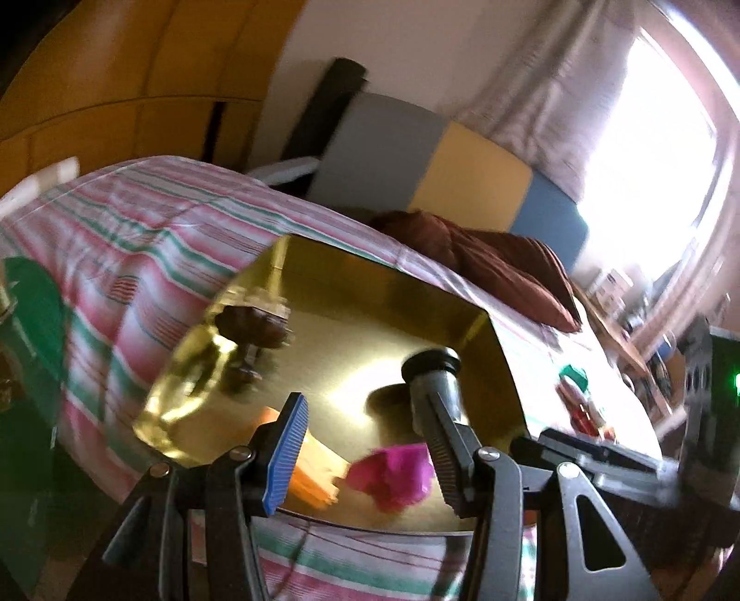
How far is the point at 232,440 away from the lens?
17.3 cm

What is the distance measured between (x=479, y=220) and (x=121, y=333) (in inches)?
41.75

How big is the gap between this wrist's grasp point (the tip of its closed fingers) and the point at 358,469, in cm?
9.8

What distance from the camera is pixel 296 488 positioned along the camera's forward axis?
15.8 centimetres

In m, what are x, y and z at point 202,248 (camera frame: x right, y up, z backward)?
(-0.205, 0.094, -0.313)

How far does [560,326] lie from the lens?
523 mm

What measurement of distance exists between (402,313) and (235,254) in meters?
0.225

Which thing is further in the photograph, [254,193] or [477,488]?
[254,193]

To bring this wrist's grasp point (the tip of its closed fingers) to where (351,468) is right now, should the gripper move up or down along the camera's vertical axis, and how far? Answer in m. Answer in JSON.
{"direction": "down", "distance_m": 0.074}

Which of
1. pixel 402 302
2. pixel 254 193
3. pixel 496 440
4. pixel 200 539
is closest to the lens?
pixel 200 539

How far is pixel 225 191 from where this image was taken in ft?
1.497

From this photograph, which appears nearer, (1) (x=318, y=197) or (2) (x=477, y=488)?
(2) (x=477, y=488)

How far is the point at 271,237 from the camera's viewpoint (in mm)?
386

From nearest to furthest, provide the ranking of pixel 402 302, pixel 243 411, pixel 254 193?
pixel 243 411 → pixel 402 302 → pixel 254 193

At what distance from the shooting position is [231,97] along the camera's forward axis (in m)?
0.798

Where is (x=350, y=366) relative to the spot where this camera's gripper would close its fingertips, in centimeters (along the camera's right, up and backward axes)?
(-1.3, -0.6, -13.5)

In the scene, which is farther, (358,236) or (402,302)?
(358,236)

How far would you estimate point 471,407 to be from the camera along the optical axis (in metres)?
0.280

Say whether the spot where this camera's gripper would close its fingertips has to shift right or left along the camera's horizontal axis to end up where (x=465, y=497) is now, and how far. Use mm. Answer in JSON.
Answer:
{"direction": "right", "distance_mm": 28}

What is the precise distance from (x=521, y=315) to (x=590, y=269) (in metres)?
1.150

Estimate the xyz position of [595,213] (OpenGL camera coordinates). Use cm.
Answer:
(120.6, 56.8, -103.4)

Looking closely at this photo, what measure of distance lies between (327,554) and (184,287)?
27.6 cm

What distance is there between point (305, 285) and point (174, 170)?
0.479 meters

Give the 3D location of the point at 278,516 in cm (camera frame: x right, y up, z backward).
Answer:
(-5.5, -12.4, -14.6)

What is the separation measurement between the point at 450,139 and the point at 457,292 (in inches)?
28.92

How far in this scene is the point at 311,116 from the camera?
0.916 meters

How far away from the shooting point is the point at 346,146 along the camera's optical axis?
2.960 feet
